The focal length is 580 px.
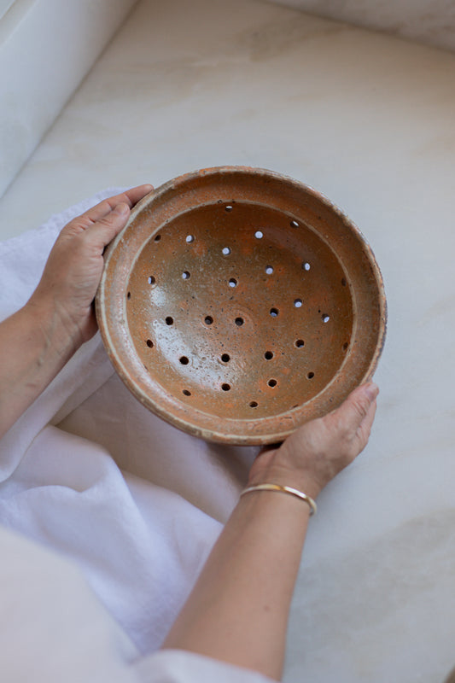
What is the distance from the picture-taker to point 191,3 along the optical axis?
0.97 metres

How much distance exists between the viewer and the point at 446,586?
69cm

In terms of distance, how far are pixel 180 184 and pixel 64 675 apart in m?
0.50

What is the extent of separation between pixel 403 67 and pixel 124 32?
46 centimetres

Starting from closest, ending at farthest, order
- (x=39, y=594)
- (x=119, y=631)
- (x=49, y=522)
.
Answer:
(x=39, y=594), (x=119, y=631), (x=49, y=522)

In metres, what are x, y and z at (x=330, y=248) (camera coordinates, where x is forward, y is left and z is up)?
(0.70, -0.12, 0.11)

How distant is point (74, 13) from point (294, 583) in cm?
84

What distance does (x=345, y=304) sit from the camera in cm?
70

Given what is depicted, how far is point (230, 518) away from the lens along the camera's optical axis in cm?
63

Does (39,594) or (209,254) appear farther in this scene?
(209,254)

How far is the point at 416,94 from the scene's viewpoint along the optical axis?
885 mm

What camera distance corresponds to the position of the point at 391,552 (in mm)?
709

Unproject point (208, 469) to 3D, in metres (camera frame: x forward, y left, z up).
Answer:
(0.71, 0.02, -0.16)

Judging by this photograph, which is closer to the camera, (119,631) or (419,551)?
(119,631)

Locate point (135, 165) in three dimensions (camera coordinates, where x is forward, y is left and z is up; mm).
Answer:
(897, 142, 271)

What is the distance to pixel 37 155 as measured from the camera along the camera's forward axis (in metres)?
0.93

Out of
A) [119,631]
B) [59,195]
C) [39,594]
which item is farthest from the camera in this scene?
[59,195]

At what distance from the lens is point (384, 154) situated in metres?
0.87

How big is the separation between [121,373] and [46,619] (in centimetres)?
25

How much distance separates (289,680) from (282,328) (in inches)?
16.2

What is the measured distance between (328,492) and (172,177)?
51cm

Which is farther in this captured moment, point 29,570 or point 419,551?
point 419,551

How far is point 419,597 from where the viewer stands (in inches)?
27.2
